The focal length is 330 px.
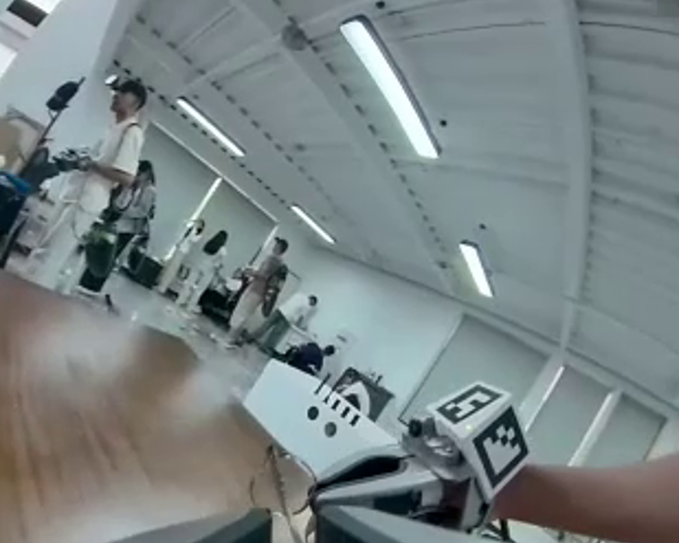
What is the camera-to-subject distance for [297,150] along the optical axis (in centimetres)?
445.1

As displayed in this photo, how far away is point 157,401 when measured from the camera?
0.487m

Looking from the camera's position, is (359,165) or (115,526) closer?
(115,526)

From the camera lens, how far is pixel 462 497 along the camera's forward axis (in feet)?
0.735

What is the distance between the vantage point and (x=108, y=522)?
203 millimetres

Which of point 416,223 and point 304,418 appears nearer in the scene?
point 304,418

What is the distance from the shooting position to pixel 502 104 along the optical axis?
7.188 ft

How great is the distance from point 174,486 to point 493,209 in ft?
11.666

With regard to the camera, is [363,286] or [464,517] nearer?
[464,517]

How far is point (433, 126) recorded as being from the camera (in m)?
2.772

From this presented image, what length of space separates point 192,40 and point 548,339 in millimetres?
5618

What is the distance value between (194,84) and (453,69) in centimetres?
295.4

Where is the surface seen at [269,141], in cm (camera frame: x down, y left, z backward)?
(-184.3, 93.5, -456.1)

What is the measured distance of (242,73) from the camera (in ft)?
11.007

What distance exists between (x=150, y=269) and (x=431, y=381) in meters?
4.454

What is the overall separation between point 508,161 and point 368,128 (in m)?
1.300

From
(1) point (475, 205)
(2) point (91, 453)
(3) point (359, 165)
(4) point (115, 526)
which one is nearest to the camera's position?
(4) point (115, 526)

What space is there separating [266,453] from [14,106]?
588.8cm

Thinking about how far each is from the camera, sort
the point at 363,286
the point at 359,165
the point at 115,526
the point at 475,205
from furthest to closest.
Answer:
the point at 363,286, the point at 359,165, the point at 475,205, the point at 115,526

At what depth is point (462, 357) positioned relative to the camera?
4.501 meters

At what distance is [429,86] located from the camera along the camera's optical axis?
241.6 cm

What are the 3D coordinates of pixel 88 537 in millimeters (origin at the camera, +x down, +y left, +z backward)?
(221, 210, -173)

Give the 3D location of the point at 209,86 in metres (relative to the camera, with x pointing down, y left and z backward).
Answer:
(-2.363, 1.514, -3.801)
